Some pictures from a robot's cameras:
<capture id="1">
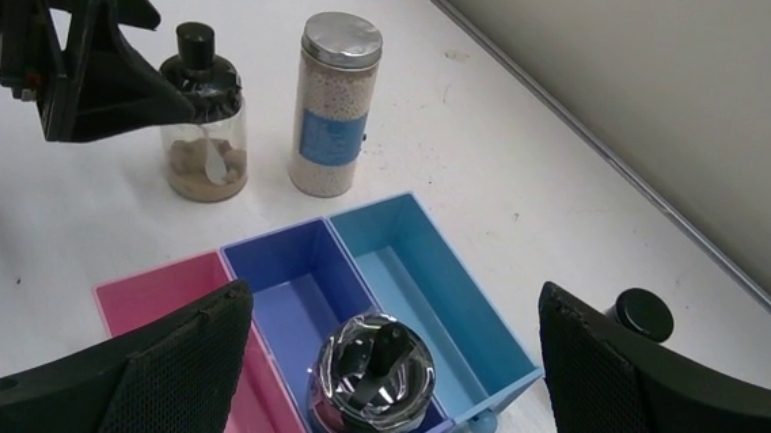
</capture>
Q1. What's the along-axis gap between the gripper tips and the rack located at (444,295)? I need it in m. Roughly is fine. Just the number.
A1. 0.15

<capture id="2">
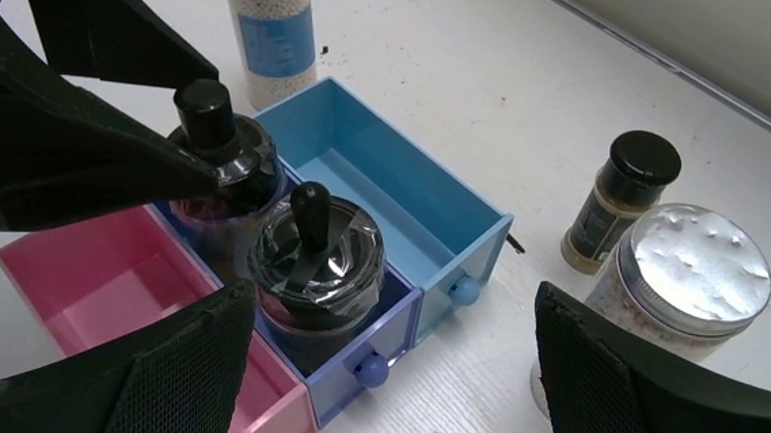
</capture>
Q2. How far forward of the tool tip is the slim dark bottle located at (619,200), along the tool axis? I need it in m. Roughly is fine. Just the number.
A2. 0.14

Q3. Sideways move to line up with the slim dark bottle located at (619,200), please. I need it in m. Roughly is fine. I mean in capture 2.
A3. right 0.13

